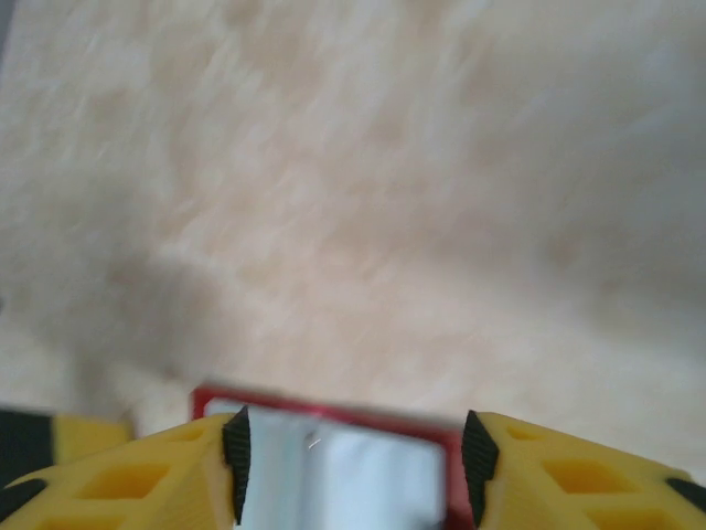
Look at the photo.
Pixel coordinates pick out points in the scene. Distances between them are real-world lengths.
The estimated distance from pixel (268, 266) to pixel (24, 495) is 0.181 m.
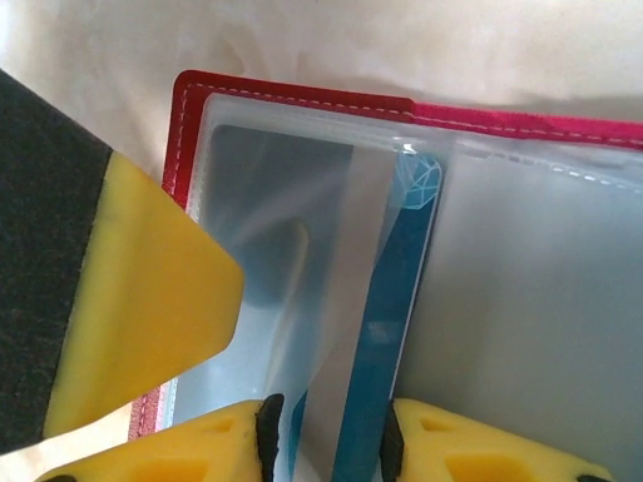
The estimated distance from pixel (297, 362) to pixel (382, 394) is 0.022 m.
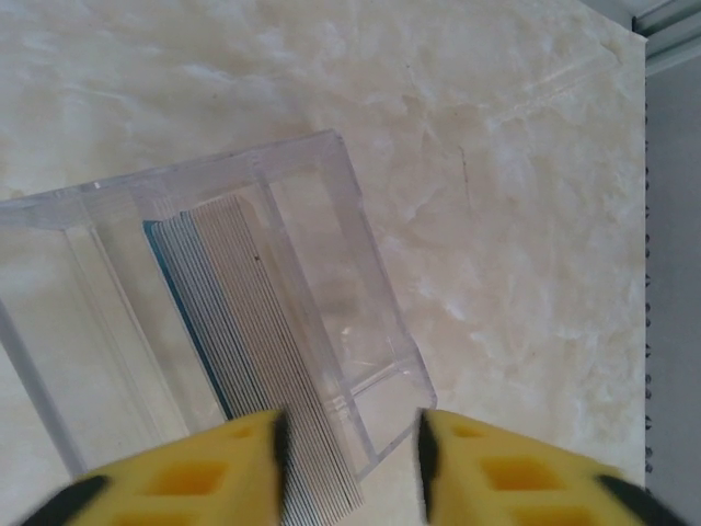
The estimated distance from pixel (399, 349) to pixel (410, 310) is 0.019 m.
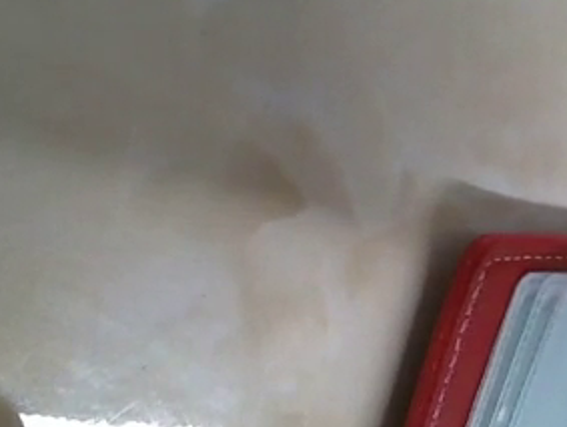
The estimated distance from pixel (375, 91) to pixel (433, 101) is 0.011 m.
